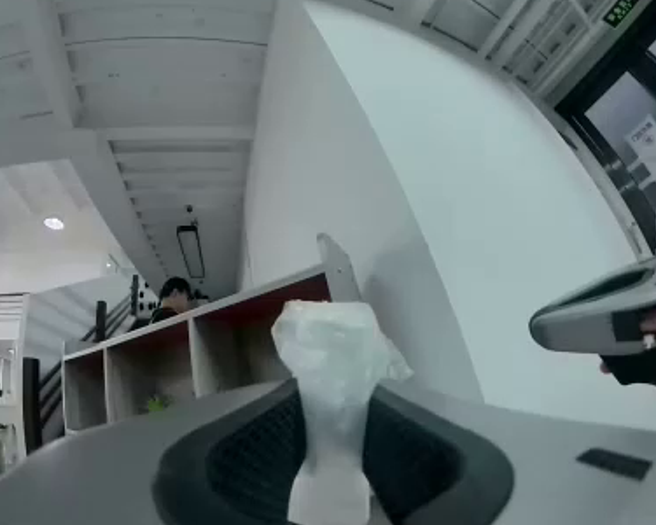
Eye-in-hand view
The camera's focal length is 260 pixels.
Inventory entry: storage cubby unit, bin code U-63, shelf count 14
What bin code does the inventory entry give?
The bin code given is U-63.
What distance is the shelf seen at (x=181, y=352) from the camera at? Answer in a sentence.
From the viewpoint of this photo, the shelf seen at (x=181, y=352) is 56.0 cm away.
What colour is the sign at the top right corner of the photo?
Green
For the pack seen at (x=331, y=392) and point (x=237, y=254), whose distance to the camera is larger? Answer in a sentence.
Given the pack seen at (x=331, y=392) and point (x=237, y=254), the farther one from the lens is point (x=237, y=254).
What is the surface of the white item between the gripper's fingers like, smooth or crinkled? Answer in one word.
Crinkled
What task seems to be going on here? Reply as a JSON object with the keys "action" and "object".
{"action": "holding in a gripper", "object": "soft white packet"}
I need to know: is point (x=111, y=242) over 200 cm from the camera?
yep
